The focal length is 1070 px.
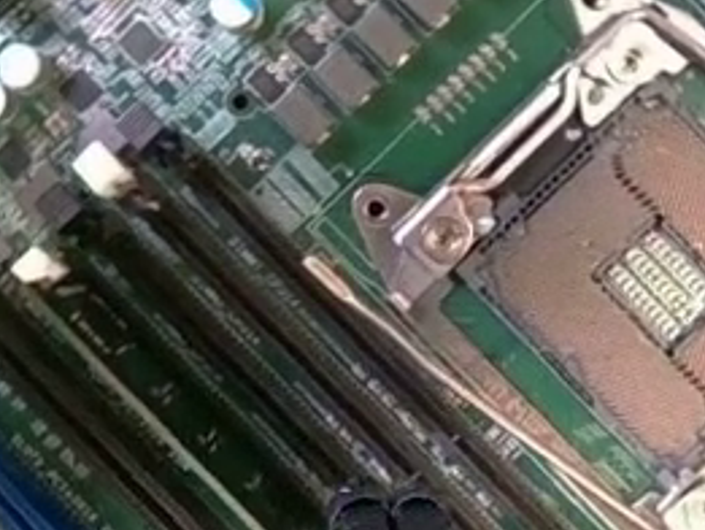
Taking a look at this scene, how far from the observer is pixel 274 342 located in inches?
7.77

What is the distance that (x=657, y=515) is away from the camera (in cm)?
20.2

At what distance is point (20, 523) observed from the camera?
7.70 inches

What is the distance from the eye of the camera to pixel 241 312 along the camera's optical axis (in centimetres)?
19.7

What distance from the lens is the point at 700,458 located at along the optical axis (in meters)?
0.20

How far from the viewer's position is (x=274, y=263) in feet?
0.64

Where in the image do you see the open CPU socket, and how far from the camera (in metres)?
(676,258), 0.199 metres

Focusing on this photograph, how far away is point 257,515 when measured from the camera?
0.657 ft

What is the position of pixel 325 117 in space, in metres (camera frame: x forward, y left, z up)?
(0.192, 0.005, 0.027)

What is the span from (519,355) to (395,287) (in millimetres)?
26

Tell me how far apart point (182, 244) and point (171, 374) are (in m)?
0.02

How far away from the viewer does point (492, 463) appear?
7.84 inches

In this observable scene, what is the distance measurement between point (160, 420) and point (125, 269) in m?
0.03

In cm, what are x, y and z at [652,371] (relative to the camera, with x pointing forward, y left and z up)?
(19.9, -5.5, -2.0)

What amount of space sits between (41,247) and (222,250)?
0.111 ft
